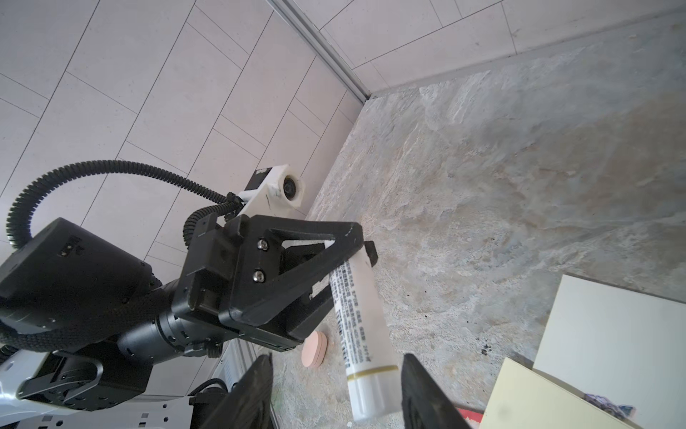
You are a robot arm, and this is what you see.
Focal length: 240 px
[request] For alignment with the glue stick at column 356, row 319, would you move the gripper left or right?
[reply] right
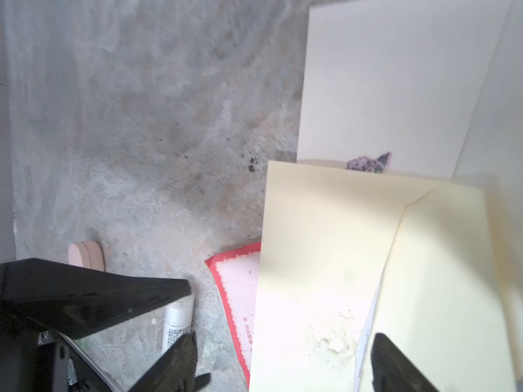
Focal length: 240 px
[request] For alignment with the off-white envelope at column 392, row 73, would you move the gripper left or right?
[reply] right
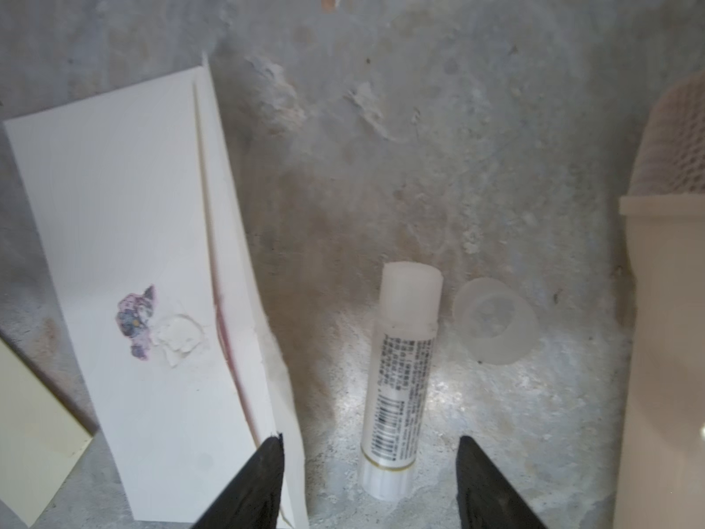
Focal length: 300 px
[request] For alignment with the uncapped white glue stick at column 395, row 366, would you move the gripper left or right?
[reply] right
